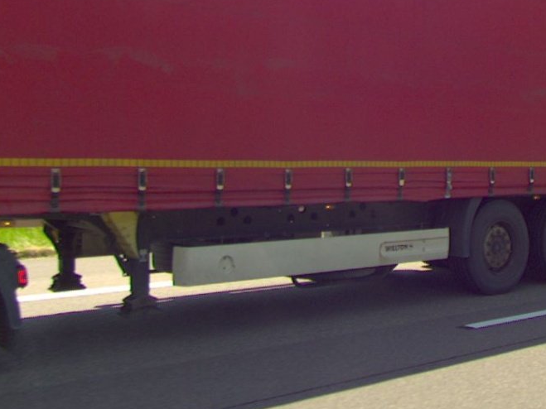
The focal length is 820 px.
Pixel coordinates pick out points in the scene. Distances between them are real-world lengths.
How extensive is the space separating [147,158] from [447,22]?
3544mm

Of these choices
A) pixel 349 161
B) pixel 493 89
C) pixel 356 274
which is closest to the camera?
pixel 349 161

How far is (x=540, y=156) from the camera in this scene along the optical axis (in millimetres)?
9050

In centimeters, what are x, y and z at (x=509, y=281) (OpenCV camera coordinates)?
(263, 82, 893)

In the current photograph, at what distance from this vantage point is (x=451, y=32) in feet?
26.8

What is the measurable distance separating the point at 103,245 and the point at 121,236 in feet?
0.71

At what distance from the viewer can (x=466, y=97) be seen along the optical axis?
328 inches

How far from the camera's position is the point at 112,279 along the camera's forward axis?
8.47m

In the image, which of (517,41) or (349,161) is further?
(517,41)

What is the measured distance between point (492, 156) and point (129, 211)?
155 inches

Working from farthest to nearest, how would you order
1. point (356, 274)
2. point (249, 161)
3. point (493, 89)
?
point (493, 89) > point (356, 274) > point (249, 161)

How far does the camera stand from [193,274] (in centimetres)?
705

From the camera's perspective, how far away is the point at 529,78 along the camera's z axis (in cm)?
887

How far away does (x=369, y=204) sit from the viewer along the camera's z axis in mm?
8300

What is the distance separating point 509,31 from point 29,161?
17.3ft

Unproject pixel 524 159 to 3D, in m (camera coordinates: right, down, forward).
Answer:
(2.80, -0.48, 8.86)

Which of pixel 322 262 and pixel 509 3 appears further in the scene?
pixel 509 3

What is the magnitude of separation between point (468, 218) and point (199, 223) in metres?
3.20

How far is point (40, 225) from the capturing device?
22.2 ft

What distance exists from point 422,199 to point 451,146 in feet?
2.49

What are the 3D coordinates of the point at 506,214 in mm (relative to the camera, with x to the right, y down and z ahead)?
(2586, 109, 8848)

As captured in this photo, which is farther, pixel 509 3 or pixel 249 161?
pixel 509 3

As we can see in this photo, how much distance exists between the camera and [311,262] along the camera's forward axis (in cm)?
745
